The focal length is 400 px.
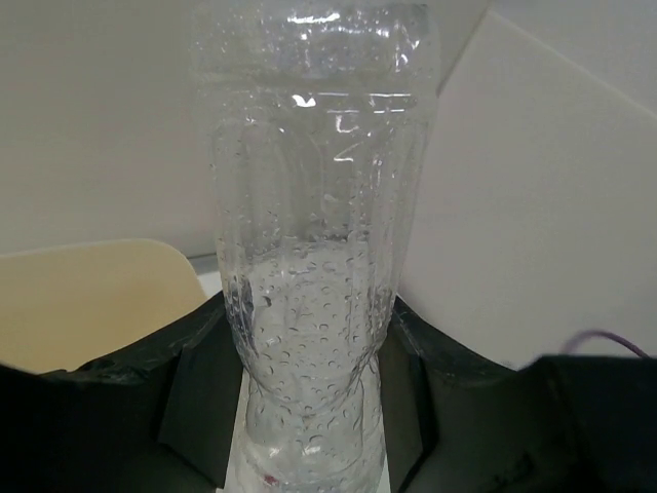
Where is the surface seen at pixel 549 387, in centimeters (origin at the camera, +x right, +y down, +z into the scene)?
(2.1, 1.3, 3.7)

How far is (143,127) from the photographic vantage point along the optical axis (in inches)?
20.28

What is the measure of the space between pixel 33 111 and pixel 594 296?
81.0 cm

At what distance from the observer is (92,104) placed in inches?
18.13

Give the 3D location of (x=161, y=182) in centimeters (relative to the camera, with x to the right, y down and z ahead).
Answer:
(-24.7, -10.1, 59.5)

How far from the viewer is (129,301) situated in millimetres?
458

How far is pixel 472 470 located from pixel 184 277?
15.79 inches

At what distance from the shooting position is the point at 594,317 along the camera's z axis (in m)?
0.647

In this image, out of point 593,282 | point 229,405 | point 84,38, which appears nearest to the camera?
point 229,405

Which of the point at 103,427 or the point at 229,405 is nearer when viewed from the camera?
the point at 103,427

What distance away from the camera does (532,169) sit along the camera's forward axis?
69.1cm

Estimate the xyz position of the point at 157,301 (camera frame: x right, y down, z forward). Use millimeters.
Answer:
(-195, 58, 458)

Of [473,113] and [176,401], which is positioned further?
[473,113]

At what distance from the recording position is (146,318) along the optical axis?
48.1 cm

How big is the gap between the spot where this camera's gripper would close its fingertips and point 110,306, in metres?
0.388

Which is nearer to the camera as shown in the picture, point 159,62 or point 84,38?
point 84,38

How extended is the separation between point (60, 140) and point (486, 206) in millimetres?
685

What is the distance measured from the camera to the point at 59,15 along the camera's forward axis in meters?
0.385

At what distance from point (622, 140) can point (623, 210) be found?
10.3 centimetres

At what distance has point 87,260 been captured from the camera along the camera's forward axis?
1.301 feet

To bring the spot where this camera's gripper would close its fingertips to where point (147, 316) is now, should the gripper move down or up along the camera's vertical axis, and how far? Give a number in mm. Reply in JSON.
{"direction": "down", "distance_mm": 63}

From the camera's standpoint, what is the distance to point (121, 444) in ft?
0.197

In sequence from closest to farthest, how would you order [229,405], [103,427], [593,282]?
1. [103,427]
2. [229,405]
3. [593,282]

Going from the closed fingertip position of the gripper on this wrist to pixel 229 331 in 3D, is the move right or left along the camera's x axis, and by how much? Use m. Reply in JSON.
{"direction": "left", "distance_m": 0.022}

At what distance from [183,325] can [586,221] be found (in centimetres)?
70.4

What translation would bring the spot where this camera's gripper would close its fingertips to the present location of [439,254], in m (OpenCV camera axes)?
(0.244, -0.008, 0.712)

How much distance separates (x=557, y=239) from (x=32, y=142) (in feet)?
2.508
